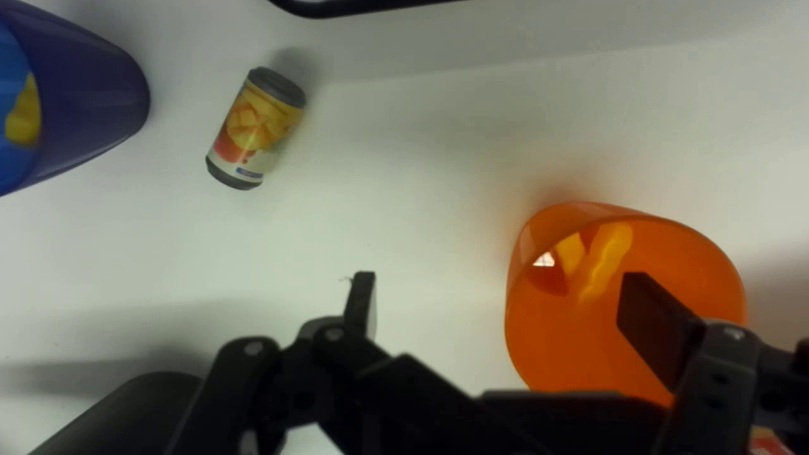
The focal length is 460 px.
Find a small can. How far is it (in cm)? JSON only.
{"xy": [262, 121], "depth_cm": 20.2}
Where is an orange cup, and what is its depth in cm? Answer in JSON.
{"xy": [554, 351], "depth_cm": 21.4}
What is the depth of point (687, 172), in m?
0.22
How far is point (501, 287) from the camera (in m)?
0.24
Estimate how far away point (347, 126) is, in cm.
22.5
